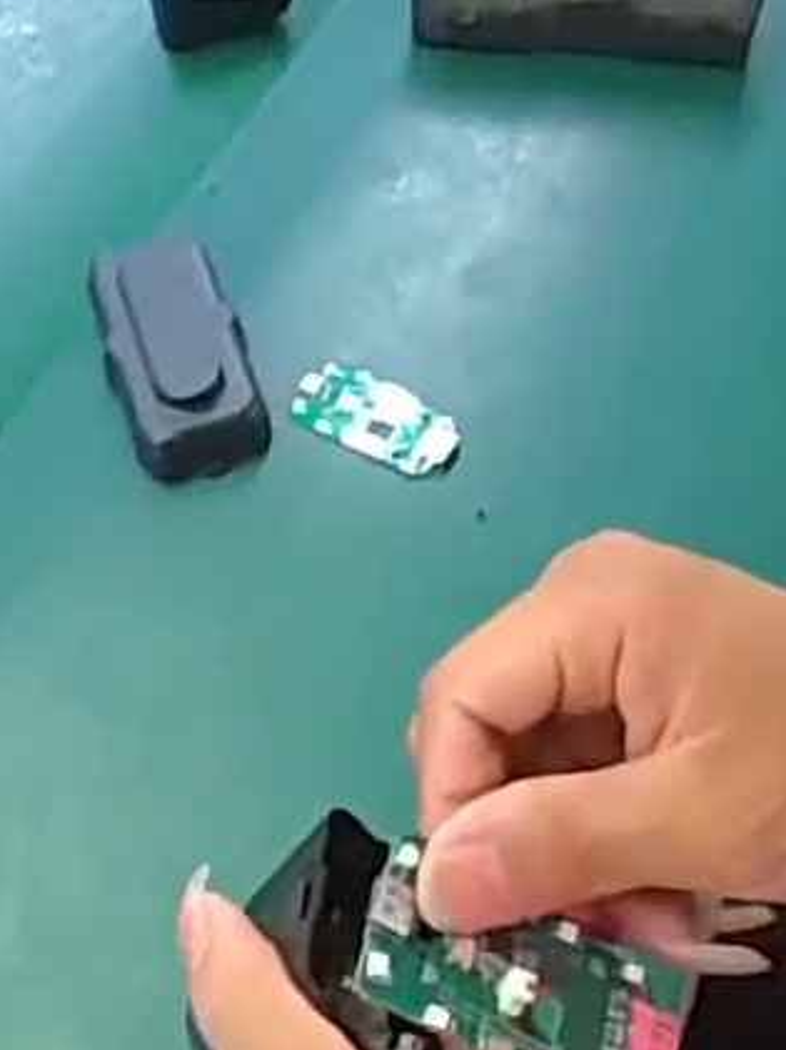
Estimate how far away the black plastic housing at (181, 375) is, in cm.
55.2
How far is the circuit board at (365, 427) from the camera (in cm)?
54.1
